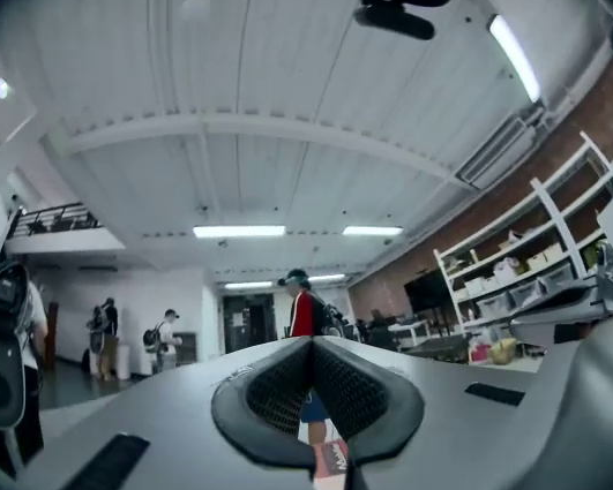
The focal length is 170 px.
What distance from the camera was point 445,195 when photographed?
285.8 centimetres

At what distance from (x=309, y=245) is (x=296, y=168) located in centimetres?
207.5

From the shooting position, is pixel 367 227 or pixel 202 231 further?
pixel 367 227

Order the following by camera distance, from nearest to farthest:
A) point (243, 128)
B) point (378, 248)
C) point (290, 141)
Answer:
point (243, 128)
point (290, 141)
point (378, 248)

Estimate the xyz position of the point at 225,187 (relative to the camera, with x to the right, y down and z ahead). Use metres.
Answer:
(-1.057, -0.763, 2.128)

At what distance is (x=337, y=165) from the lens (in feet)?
6.955

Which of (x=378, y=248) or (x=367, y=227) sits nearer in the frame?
(x=367, y=227)

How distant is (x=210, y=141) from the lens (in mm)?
1545

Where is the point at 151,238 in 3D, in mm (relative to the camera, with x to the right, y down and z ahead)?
(-2878, -152, 2643)

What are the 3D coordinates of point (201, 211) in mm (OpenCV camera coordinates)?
(-1592, -518, 2413)

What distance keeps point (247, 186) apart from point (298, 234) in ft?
5.001

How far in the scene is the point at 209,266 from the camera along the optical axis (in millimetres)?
4061

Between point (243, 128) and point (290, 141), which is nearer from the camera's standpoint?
point (243, 128)

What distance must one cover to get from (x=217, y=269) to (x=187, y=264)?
0.773 m

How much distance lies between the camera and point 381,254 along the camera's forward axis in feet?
16.700

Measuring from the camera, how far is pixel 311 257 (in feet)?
14.967

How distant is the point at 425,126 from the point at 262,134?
1.895 meters

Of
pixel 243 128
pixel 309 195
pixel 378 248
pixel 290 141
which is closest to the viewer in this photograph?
pixel 243 128

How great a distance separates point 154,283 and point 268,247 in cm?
286.0

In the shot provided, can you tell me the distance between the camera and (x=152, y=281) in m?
3.240

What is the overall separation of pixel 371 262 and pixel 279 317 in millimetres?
3398

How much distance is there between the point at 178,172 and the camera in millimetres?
1747

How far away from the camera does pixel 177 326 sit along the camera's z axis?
3.034 meters
